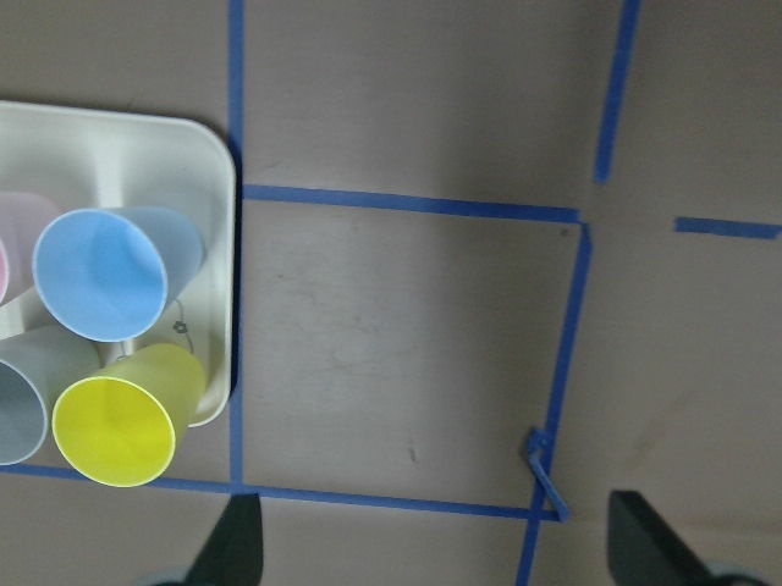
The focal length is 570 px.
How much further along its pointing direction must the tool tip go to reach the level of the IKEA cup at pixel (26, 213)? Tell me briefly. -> Something like 19.9 cm.
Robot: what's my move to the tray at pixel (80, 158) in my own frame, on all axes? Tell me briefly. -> 22.4 cm to the left, 12.6 cm up and 23.4 cm forward.
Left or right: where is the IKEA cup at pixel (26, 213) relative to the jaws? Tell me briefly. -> Left.
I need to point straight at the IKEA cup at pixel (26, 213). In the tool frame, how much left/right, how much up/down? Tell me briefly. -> Shift 24.0 cm to the left and 8.8 cm up.
